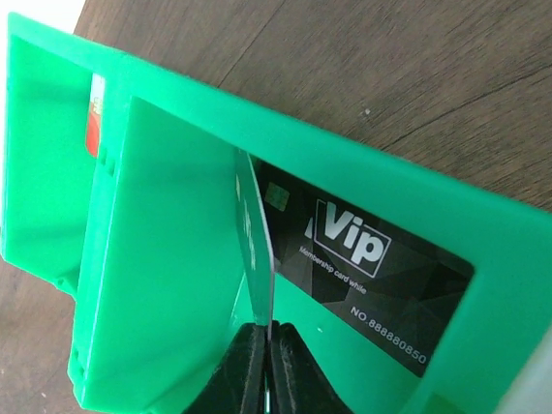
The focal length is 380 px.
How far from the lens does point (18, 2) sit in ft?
0.90

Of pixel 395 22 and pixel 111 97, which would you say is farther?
pixel 395 22

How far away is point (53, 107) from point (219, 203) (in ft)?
0.40

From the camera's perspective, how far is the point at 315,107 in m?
0.16

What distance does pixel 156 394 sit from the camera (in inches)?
7.13

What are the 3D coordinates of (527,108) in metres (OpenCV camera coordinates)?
(0.075, -0.030, 0.115)

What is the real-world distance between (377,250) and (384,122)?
52 millimetres

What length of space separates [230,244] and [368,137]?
77mm

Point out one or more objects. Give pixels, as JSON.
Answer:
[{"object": "thin card", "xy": [260, 239]}]

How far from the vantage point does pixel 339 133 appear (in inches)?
6.17

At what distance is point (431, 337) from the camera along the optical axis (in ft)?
0.37

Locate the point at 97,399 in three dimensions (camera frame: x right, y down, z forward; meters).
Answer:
(-0.075, 0.081, 0.154)

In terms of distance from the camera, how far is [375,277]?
123 millimetres

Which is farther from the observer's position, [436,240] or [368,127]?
[368,127]

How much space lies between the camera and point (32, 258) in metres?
0.23

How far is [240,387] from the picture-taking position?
0.06m

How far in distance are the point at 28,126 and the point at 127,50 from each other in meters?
0.09

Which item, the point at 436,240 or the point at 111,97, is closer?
the point at 436,240
